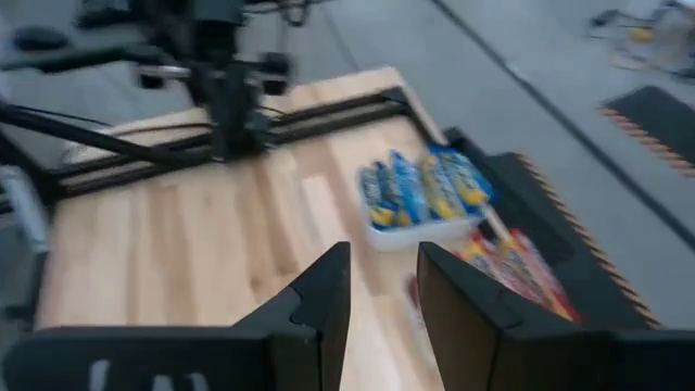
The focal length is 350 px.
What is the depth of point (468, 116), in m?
1.966
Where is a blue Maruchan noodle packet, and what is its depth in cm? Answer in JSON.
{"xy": [406, 173], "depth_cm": 56.0}
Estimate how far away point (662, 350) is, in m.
0.035
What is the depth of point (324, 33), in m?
2.454
